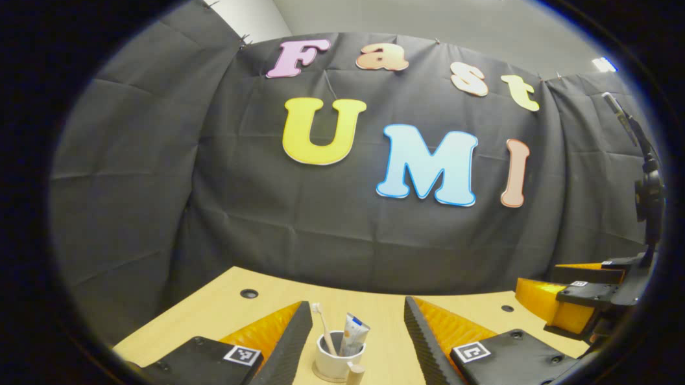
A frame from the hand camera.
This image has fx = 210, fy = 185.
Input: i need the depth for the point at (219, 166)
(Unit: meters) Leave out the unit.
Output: 0.913
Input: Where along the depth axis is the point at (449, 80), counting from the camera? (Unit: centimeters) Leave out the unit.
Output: 83.1
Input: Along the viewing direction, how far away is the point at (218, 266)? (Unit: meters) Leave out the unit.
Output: 0.893
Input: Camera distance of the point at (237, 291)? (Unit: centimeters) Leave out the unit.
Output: 57.0
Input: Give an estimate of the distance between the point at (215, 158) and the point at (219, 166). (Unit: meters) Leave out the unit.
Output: 0.064
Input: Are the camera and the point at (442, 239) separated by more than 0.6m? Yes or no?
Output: Yes.
